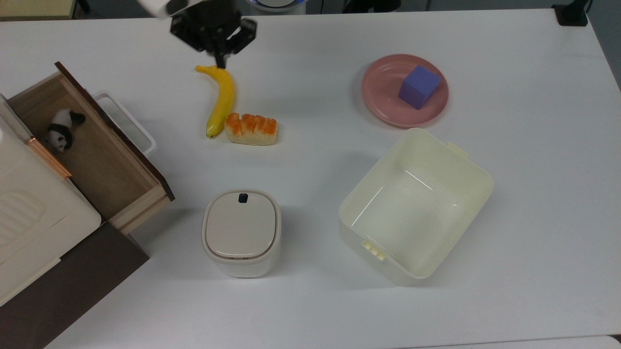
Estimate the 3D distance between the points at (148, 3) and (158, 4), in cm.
1.3
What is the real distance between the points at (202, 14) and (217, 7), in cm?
2.2
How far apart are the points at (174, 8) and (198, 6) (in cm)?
4.3
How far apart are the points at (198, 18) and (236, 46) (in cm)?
9.5
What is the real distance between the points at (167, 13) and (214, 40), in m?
0.163
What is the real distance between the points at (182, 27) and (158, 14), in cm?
13.4
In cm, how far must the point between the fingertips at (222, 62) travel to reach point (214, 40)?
4.9
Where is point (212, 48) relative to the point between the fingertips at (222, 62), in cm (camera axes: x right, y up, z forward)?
-0.5, 0.9, -5.3
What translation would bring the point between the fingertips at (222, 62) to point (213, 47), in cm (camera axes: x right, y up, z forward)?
-0.3, 0.9, -5.5
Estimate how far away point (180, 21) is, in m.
0.622
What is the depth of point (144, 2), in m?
0.500
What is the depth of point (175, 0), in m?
0.503
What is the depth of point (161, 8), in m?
0.500
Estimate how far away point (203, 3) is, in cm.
54.4
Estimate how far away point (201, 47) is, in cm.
66.3
